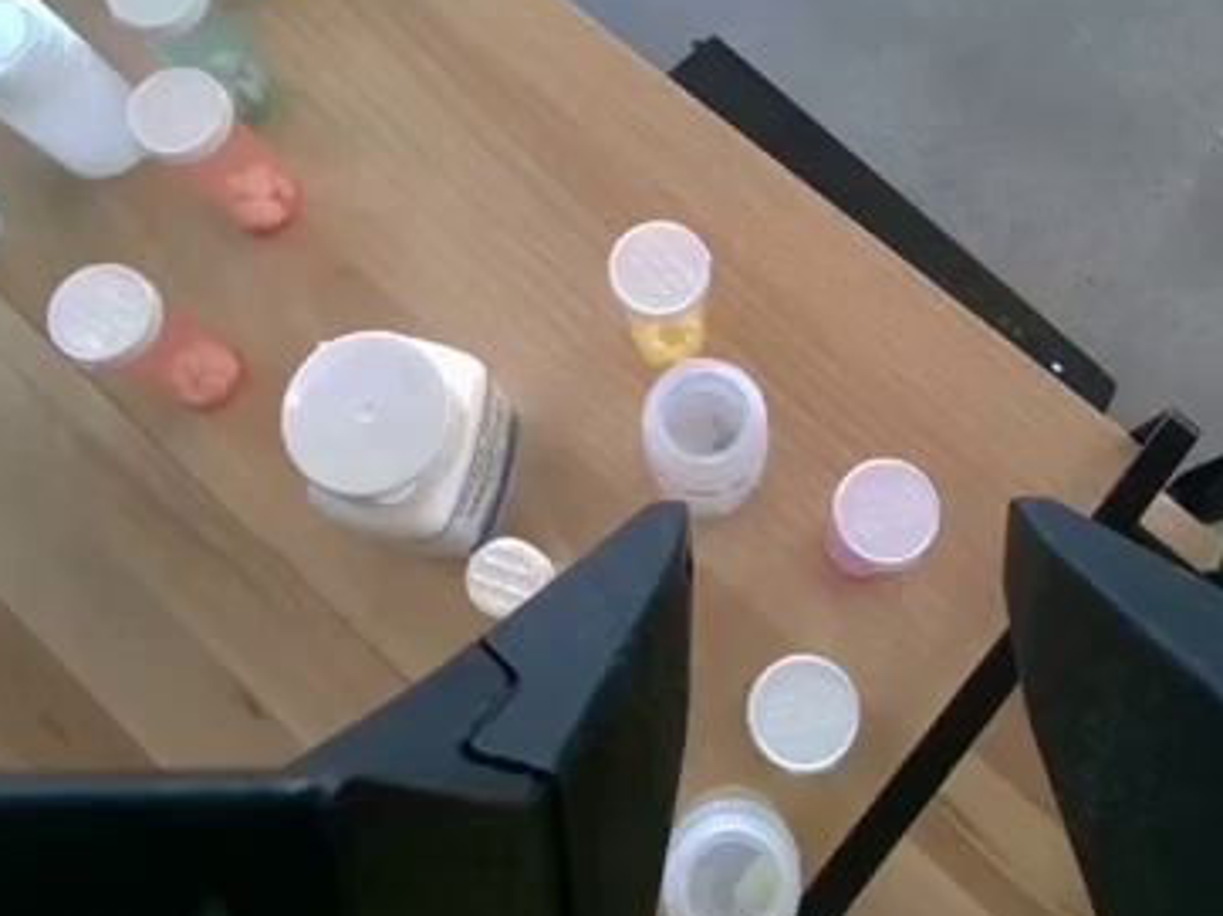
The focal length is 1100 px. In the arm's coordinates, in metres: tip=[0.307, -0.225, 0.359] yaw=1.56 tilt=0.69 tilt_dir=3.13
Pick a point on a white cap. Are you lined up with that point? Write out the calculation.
White cap: at (802, 697)
Where the gripper would land if it went straight down: (800, 666)
Error right in the picture ≈ 0.001 m
Error up in the picture ≈ -0.008 m
Picture right, in the arm's axes = (cos(yaw), sin(yaw)) = (cos(1.56), sin(1.56)) = (0.011, 1.000)
Picture up, in the arm's axes = (-sin(yaw), cos(yaw)) = (-1.000, 0.011)
Move = error right × picture right + error up × picture up = 0.001 × (0.011, 1.000) + (-0.008) × (-1.000, 0.011) = (0.008, 0.001) m
Target = tip + move = (0.307, -0.225) + (0.008, 0.001) = (0.315, -0.224) m
Distance to move = √(0.008² + 0.001²) = 0.008 m
Lined up (within 0.02 m)? 0.008 < 0.02, so yes
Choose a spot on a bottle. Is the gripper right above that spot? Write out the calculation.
Bottle: at (15, 55)
Where the gripper would land if it went straight down: (800, 666)
Error right in the picture ≈ -0.220 m
Error up in the picture ≈ 0.159 m
Picture right, in the arm's axes = (cos(yaw), sin(yaw)) = (cos(1.56), sin(1.56)) = (0.011, 1.000)
Picture up, in the arm's axes = (-sin(yaw), cos(yaw)) = (-1.000, 0.011)
Move = error right × picture right + error up × picture up = -0.220 × (0.011, 1.000) + 0.159 × (-1.000, 0.011) = (-0.161, -0.218) m
Target = tip + move = (0.307, -0.225) + (-0.161, -0.218) = (0.146, -0.443) m
Distance to move = √((-0.161)² + (-0.218)²) = 0.271 m
Lined up (within 0.02 m)? 0.271 ≥ 0.02, so no
